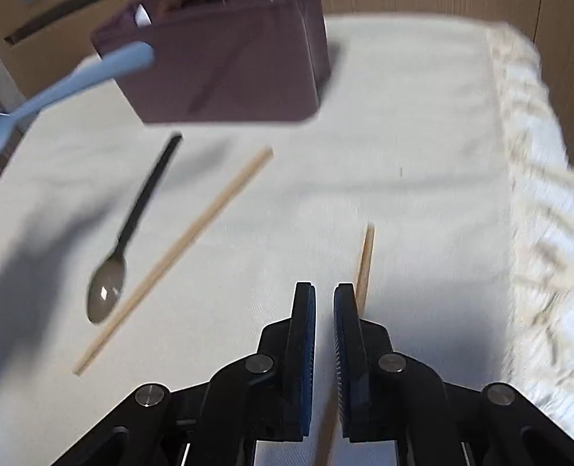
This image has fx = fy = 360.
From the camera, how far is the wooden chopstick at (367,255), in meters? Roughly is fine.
0.19 meters.
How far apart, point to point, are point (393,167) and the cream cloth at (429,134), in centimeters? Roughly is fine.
approx 4 centimeters
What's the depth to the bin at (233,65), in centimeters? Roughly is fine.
Approximately 22 centimeters.
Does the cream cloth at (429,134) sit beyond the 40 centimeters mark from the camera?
no
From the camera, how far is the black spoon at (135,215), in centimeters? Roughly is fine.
It's 25 centimeters away.
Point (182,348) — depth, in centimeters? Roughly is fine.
Close to 19 centimeters.
